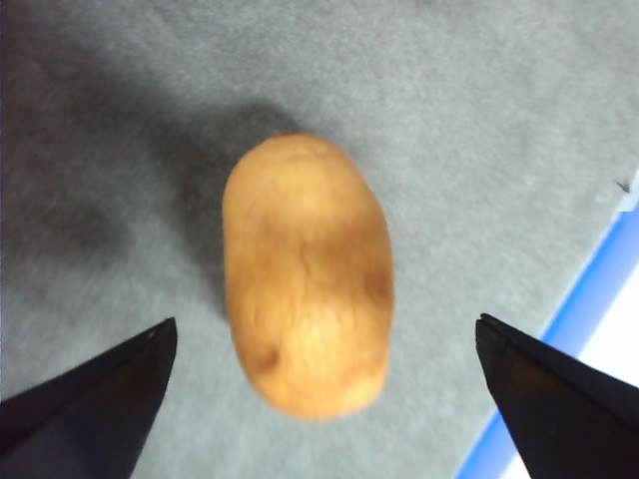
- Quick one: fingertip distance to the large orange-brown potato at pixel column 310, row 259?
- About 22 mm.
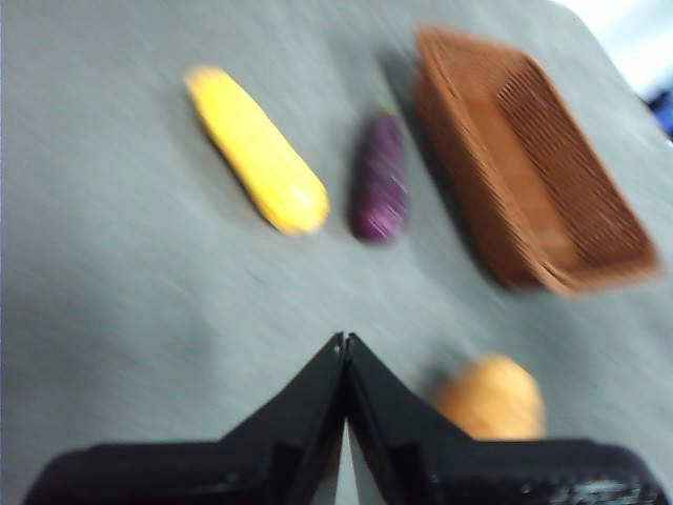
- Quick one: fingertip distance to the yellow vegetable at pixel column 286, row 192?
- About 191 mm.
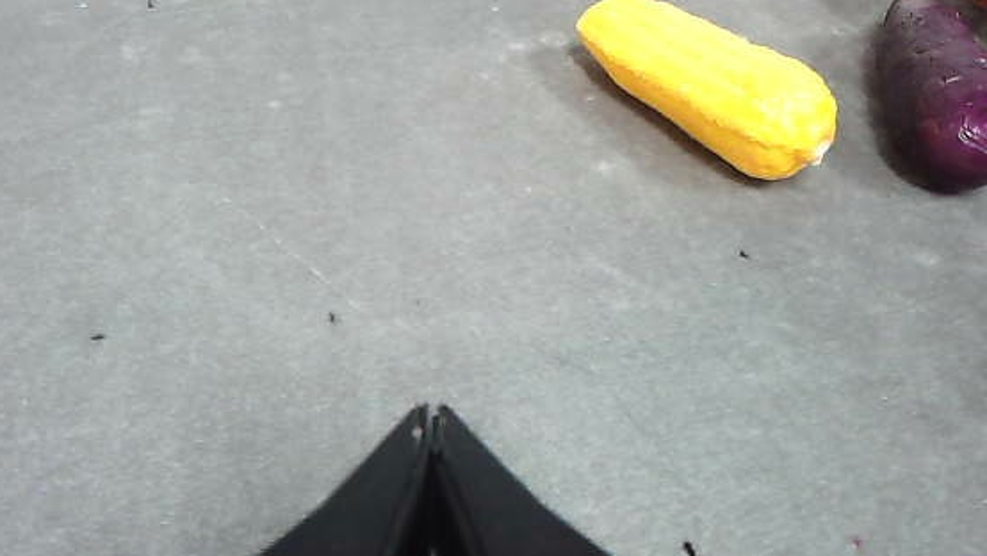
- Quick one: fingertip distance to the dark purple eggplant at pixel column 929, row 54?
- About 310 mm.
